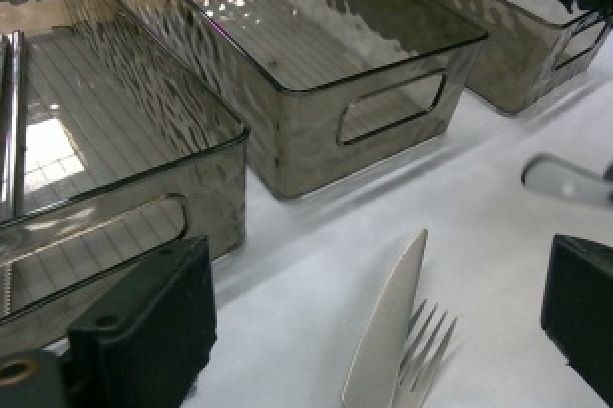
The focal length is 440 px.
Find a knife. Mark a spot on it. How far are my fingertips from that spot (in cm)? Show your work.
Where the fingertips would meet: pixel (382, 258), depth ≈ 11.4 cm
Knife: pixel (370, 382), depth ≈ 18.2 cm
Forward = object depth - fingertip depth = 18.2 - 11.4 = 6.8 cm
Right of the fingertips ≈ 0.1 cm
Down from the fingertips ≈ 5.6 cm
Total distance = √(forward² + right² + down²) = √(6.8² + 0.1² + 5.6²) = 8.8 cm
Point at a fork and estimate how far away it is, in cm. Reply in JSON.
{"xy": [419, 370], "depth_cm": 20.6}
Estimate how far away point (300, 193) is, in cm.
26.1
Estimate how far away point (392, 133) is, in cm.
27.8
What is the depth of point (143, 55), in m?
0.239
